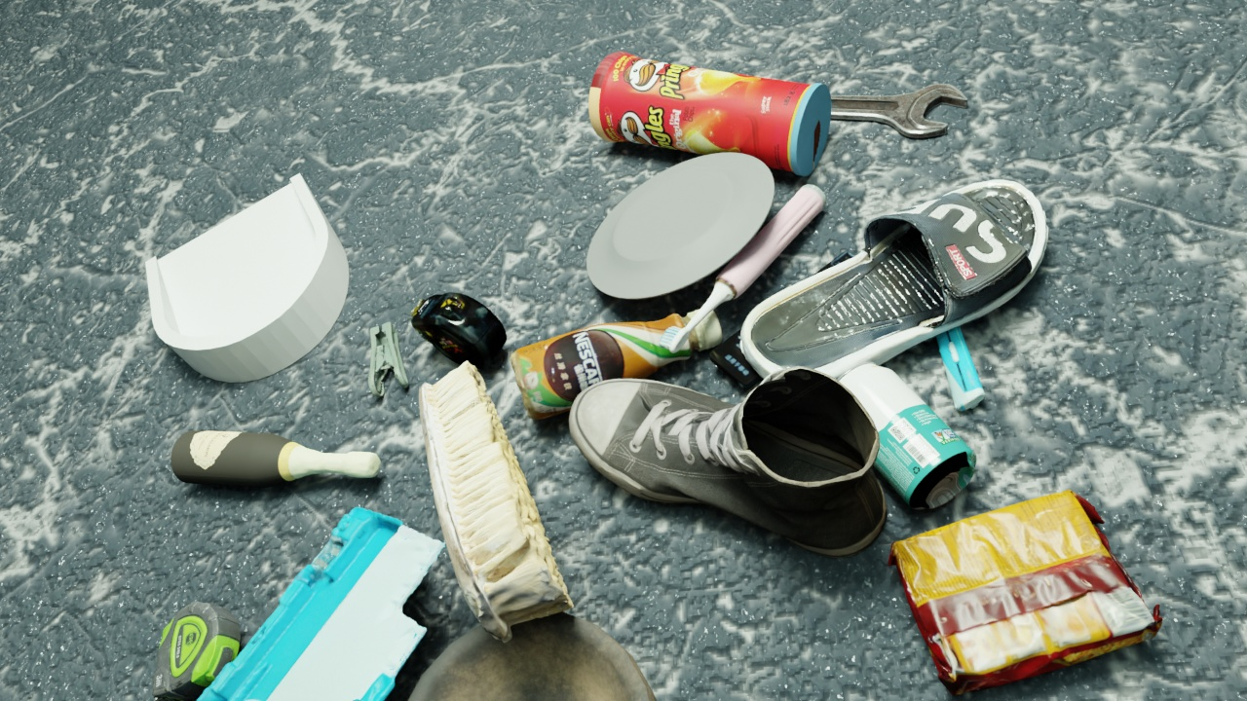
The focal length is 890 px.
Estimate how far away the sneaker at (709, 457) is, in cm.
60.3
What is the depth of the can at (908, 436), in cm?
61.2
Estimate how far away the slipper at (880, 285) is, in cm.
66.7
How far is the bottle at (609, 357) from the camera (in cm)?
71.2
